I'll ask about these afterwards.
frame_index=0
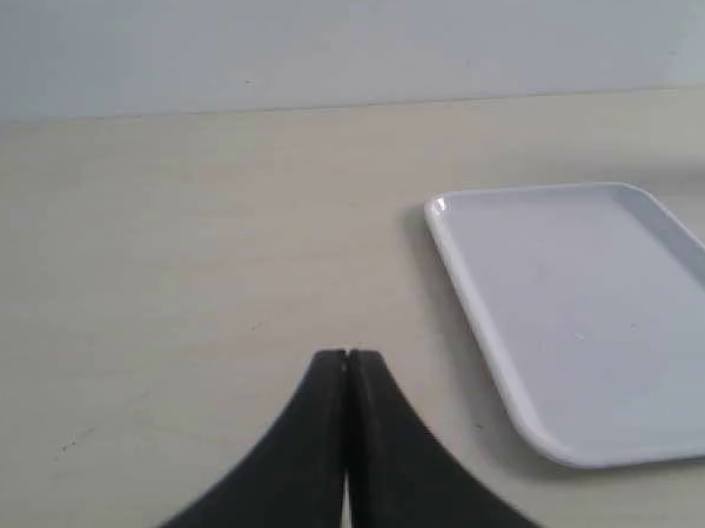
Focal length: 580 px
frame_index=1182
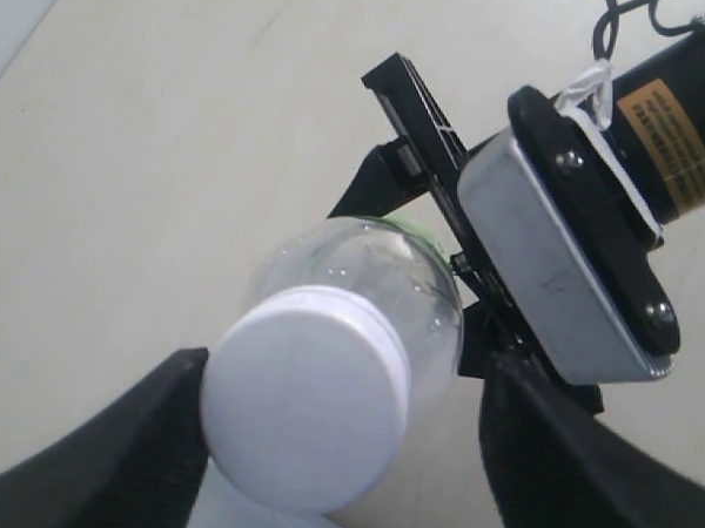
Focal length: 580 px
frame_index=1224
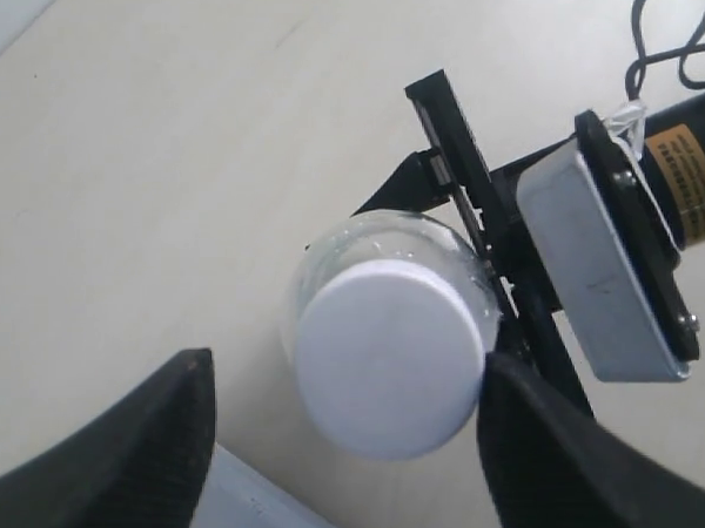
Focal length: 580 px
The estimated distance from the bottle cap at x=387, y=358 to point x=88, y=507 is 6.3 cm.
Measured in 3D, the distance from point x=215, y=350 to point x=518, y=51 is 27.6 cm.
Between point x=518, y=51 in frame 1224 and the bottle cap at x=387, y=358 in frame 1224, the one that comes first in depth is the bottle cap at x=387, y=358 in frame 1224.
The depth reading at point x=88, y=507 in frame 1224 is 6.6 cm.
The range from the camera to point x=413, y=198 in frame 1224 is 24.3 cm.
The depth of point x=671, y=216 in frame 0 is 41.9 cm.
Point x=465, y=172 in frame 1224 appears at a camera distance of 24.2 cm.
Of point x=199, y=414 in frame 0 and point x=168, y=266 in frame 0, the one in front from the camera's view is point x=199, y=414 in frame 0.
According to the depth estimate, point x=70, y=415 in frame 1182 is 33.1 cm from the camera.
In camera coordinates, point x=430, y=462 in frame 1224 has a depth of 31.9 cm.
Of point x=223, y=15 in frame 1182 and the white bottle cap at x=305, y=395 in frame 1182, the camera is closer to the white bottle cap at x=305, y=395 in frame 1182.
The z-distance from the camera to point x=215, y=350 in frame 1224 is 32.9 cm.
